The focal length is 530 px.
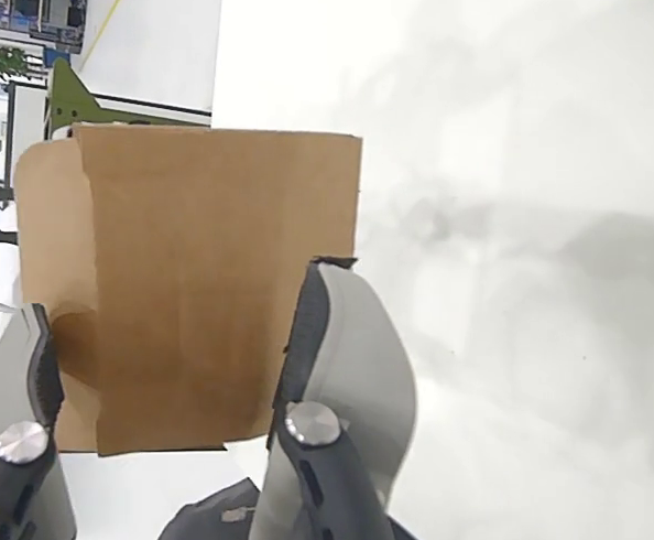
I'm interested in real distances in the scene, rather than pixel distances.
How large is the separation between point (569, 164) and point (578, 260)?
0.042 m

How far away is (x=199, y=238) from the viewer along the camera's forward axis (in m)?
0.116

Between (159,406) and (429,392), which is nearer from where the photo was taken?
(159,406)

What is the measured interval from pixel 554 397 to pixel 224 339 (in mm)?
182

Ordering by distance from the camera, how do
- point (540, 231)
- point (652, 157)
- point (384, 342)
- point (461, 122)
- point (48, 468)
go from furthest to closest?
1. point (461, 122)
2. point (540, 231)
3. point (652, 157)
4. point (384, 342)
5. point (48, 468)

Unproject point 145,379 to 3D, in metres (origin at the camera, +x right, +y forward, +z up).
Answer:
(-0.042, 0.116, -0.025)

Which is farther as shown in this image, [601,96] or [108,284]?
[601,96]

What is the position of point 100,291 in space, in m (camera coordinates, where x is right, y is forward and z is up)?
(-0.049, 0.109, -0.004)

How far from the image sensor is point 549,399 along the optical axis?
0.254 meters

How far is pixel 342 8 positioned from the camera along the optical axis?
1.316ft

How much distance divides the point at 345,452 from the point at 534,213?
0.690 ft

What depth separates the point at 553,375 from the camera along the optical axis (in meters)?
0.254

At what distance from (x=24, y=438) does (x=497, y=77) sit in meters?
0.278

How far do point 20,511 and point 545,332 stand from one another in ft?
0.779

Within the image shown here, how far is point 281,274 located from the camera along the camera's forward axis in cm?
12.6

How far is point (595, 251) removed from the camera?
0.242 m

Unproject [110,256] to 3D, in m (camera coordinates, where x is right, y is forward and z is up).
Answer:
(-0.047, 0.108, 0.004)

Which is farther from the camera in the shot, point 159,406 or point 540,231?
point 540,231

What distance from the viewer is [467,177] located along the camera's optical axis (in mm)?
301

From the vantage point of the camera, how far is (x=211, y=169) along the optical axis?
0.116 m

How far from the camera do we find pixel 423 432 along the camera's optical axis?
318mm

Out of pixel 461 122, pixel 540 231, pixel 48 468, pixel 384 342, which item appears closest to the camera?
pixel 48 468

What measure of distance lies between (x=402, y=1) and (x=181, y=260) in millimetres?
295
